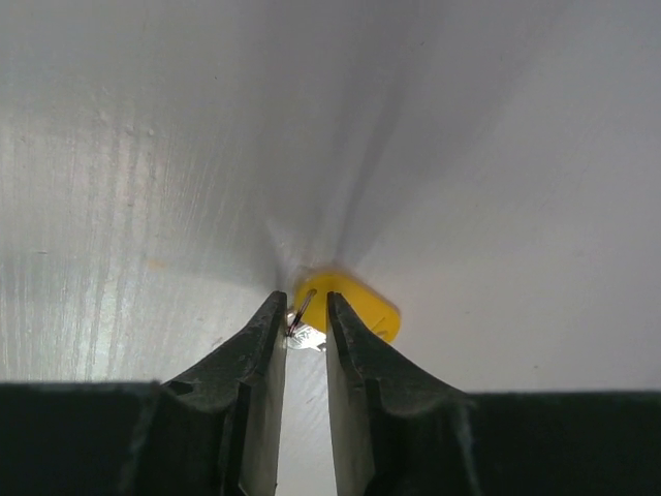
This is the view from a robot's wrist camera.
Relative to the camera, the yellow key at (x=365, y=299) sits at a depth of 16.1 centimeters.
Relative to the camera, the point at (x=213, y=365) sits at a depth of 8.4 centimeters.
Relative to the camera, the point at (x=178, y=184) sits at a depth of 11.9 centimeters.
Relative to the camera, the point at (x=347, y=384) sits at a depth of 7.5 centimeters.
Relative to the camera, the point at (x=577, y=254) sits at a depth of 17.3 centimeters.
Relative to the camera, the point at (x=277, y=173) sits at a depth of 12.3 centimeters.
